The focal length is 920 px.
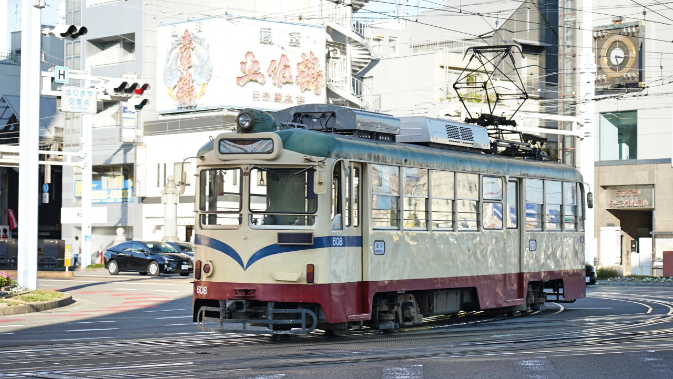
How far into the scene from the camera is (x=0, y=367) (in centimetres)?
1009

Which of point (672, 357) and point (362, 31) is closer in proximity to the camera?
point (672, 357)

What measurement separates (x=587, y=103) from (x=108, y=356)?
27911 millimetres

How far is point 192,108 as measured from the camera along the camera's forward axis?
176 ft

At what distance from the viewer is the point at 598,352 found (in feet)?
36.7

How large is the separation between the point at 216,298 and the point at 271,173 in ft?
6.01

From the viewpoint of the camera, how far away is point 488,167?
1553cm

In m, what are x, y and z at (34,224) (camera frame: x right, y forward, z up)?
(-7.47, 22.69, -0.87)

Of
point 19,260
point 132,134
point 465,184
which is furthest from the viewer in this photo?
point 132,134

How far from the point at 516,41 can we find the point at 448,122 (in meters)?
48.2

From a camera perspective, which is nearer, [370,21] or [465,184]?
[465,184]

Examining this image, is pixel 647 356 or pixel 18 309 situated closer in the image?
pixel 647 356

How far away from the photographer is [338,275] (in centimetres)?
1217

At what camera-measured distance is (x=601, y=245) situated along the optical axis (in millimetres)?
43906

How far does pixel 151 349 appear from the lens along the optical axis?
461 inches

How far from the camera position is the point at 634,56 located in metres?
45.1

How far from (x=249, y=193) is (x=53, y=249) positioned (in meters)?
33.9

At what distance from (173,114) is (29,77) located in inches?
1272

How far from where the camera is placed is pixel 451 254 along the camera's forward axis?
1447 cm

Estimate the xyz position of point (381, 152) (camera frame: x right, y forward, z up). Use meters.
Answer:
(0.65, 13.13, 0.53)

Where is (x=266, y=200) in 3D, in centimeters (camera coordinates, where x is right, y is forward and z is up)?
(-93, 1223, -14)

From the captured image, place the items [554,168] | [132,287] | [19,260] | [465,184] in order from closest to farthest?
[465,184] < [554,168] < [19,260] < [132,287]

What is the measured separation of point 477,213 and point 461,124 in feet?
5.38
